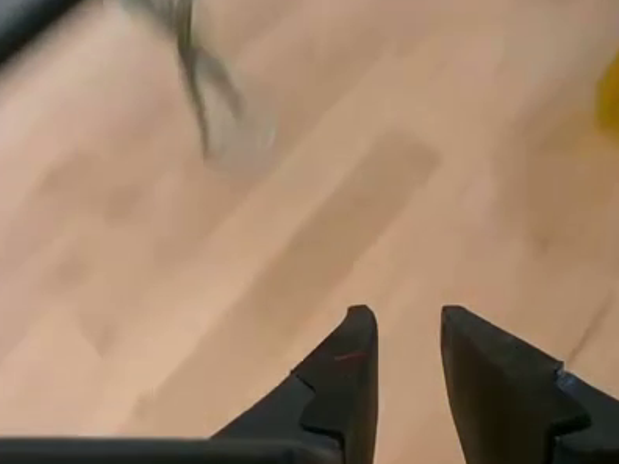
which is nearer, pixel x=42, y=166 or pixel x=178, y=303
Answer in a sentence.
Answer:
Comparing how far pixel x=42, y=166 and pixel x=178, y=303 are from the camera, the nearer is pixel x=178, y=303.
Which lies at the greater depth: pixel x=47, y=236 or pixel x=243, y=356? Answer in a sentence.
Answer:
Checking pixel x=47, y=236 against pixel x=243, y=356, the farther from the camera turns out to be pixel x=47, y=236.
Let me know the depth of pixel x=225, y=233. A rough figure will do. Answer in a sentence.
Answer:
The distance between the lens and pixel x=225, y=233 is 37 cm.
